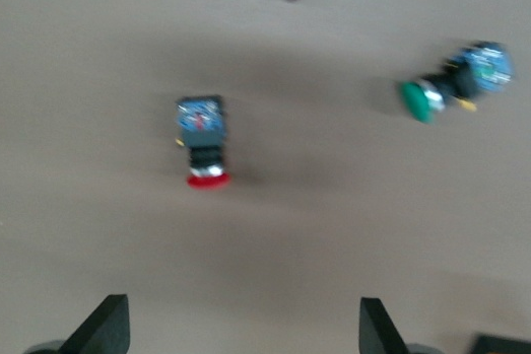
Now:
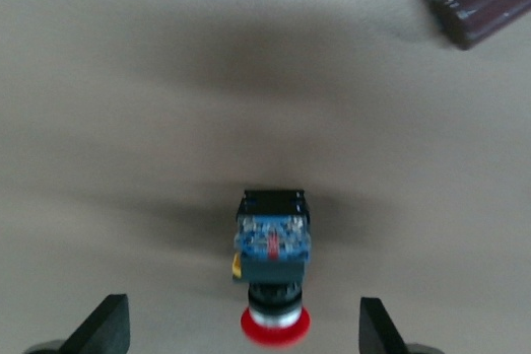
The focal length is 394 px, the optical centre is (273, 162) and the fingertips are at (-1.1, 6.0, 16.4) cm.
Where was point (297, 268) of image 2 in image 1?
[215, 135]
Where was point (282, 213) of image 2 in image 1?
[202, 101]
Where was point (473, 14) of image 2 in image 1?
out of view
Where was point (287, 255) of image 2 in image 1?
[208, 126]
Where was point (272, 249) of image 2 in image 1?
[198, 123]
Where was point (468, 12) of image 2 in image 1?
out of view
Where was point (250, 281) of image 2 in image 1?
[187, 145]
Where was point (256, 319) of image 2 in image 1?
[195, 173]
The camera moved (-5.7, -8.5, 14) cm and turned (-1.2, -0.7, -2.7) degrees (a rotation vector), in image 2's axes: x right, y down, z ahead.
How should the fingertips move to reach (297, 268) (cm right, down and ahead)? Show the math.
Same point in image 1: (215, 135)
Lens distortion: small
Without the rotation = (215, 135) rotated by (1.2, 0.7, 2.7) degrees = (221, 124)
Disparity in y = 124 - 268 = -144 px
Pixels from centre = 124 - 162 = -38 px
Depth = (focal length * move down - pixels from centre * move ahead) / disparity = (394 * (-8.5) - (-38) * 14) / (-144) = (-3349 - (-532)) / (-144) = -2817 / (-144) = 19.6 cm
Right of the camera = (x - centre x) * depth / focal length = (297 - 273) * 19.6 / 394 = 1.2 cm
Down from the camera = (y - centre y) * depth / focal length = (268 - 162) * 19.6 / 394 = 5.3 cm
Offset = (right, down, depth) - fingertips = (1.2, 5.3, 19.6) - (-1.1, 6.0, 16.4) = (2.3, -0.7, 3.2) cm
Between the fingers? no
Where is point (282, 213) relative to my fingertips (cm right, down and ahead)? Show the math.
Same point in image 1: (202, 101)
Lens distortion: small
Without the rotation = (202, 101) rotated by (1.2, 0.7, 2.7) degrees = (210, 89)
Disparity in y = 89 - 213 = -124 px
Pixels from centre = 89 - 162 = -73 px
Depth = (focal length * move down - pixels from centre * move ahead) / disparity = (394 * (-8.5) - (-73) * 14) / (-124) = (-3349 - (-1022)) / (-124) = -2327 / (-124) = 18.8 cm
Right of the camera = (x - centre x) * depth / focal length = (282 - 273) * 18.8 / 394 = 0.4 cm
Down from the camera = (y - centre y) * depth / focal length = (213 - 162) * 18.8 / 394 = 2.4 cm
Offset = (right, down, depth) - fingertips = (0.4, 2.4, 18.8) - (-1.1, 6.0, 16.4) = (1.5, -3.6, 2.4) cm
Between the fingers? no
